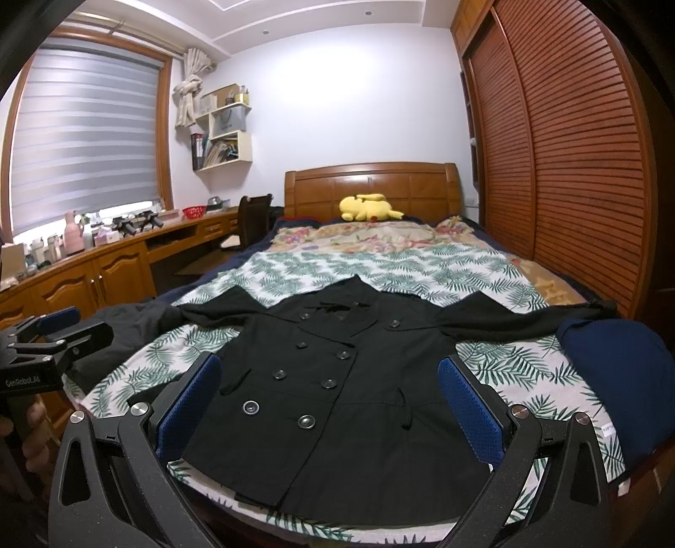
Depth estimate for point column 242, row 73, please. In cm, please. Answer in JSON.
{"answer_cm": 187.4}
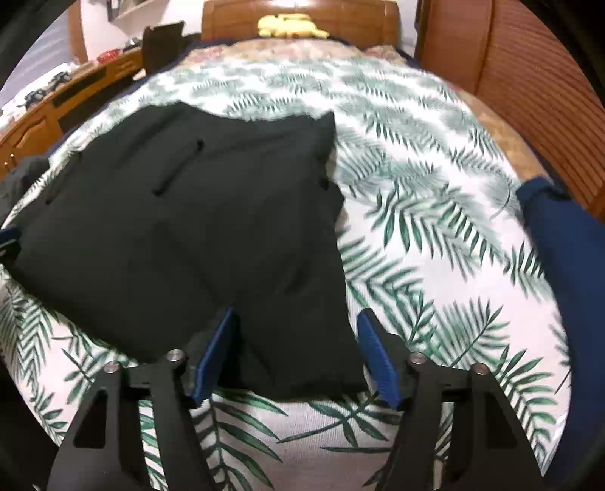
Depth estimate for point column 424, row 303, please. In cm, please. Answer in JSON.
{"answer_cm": 13.8}
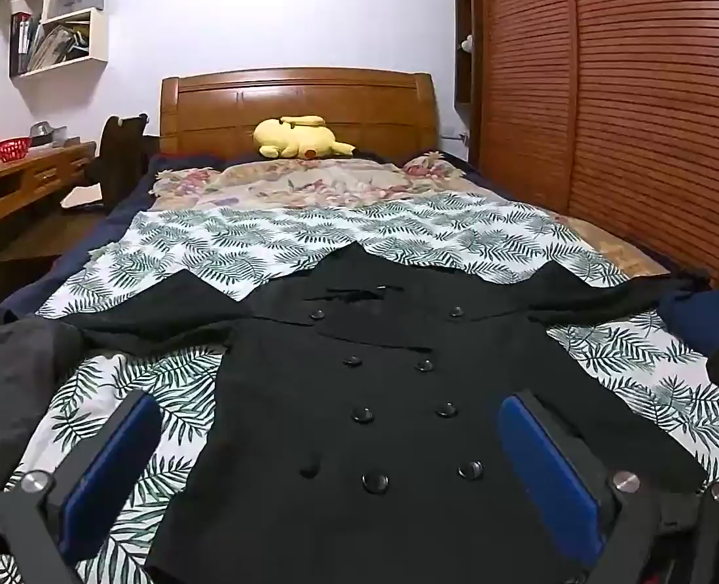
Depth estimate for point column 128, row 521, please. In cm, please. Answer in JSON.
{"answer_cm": 24.4}
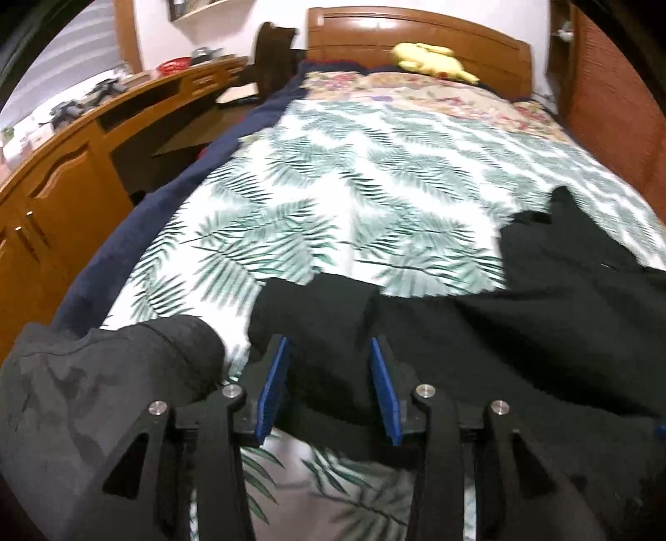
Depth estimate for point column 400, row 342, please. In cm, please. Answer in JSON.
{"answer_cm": 13.6}
